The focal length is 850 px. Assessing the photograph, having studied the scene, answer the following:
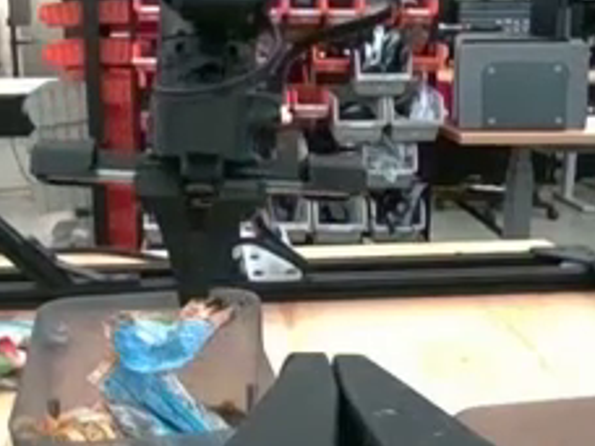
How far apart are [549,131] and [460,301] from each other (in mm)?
1748

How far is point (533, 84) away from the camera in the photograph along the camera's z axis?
7.786 ft

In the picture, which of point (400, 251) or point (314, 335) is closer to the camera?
point (314, 335)

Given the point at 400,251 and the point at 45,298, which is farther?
the point at 400,251

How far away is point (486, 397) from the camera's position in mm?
579

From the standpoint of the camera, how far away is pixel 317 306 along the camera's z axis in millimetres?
754

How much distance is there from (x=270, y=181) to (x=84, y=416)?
0.604 ft

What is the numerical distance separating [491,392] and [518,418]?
213 mm

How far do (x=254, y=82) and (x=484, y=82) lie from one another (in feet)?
6.59

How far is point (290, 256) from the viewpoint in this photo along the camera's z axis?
31.83 inches

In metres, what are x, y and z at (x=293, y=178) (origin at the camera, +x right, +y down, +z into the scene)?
(-0.003, -0.025, 0.475)

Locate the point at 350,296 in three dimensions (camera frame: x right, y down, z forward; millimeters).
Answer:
(47, 67, 777)

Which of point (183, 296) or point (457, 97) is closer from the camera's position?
point (183, 296)

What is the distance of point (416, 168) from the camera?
2.47 metres

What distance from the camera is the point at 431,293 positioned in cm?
78.6

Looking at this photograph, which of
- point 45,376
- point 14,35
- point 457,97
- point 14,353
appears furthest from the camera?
point 14,35

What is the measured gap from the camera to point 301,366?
0.10m

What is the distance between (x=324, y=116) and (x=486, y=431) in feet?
6.71

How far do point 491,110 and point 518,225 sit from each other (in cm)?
56.5

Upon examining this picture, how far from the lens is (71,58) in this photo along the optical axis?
2.67m

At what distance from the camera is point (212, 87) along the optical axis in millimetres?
434

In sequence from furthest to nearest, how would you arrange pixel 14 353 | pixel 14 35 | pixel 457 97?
pixel 14 35 > pixel 457 97 > pixel 14 353

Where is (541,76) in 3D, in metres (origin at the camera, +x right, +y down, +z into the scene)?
(0.665, -0.400, 2.371)
